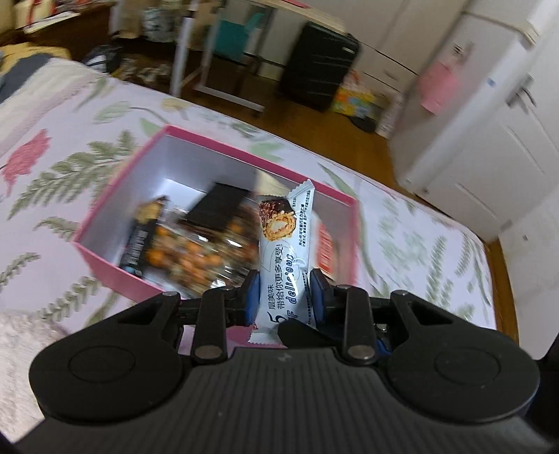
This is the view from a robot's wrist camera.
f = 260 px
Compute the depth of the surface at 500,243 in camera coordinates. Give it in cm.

The surface at 500,243 sits about 141.5 centimeters away.

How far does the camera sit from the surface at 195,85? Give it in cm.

Maybe 118.9 centimeters.

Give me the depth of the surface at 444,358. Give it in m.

The depth is 0.050 meters.

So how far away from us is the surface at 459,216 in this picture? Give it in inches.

Maybe 57.2 inches.

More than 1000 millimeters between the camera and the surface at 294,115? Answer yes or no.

Yes.

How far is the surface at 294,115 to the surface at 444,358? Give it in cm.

153.0 centimeters or so.

